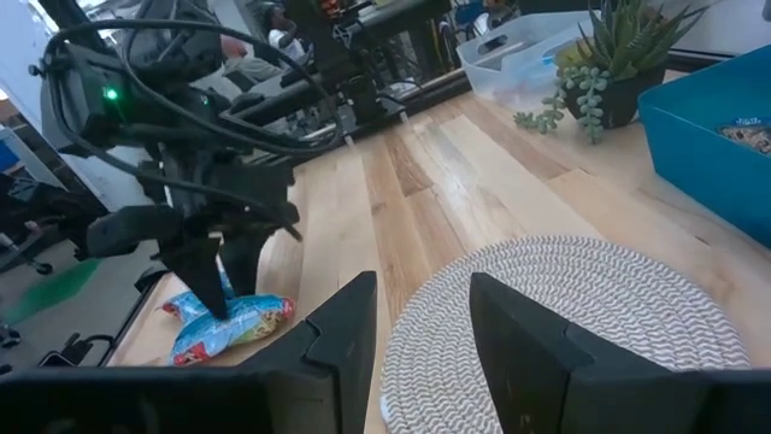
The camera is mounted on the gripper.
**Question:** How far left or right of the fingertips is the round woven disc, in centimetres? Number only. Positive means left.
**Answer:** -12.5

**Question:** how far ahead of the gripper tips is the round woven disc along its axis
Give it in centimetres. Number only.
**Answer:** 12.3

